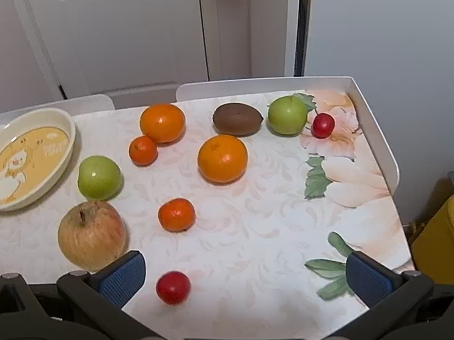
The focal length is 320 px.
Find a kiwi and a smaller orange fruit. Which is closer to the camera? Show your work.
Kiwi: at (235, 119), depth ≈ 40.5 cm
Smaller orange fruit: at (176, 214), depth ≈ 31.9 cm
Depths: 31.9 < 40.5
Closer: smaller orange fruit
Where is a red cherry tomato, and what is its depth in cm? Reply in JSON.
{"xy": [172, 288], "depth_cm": 27.4}
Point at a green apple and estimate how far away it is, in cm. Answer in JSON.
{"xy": [99, 176], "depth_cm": 33.8}
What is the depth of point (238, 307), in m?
0.284
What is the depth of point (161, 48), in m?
1.269
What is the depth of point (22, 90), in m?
1.102
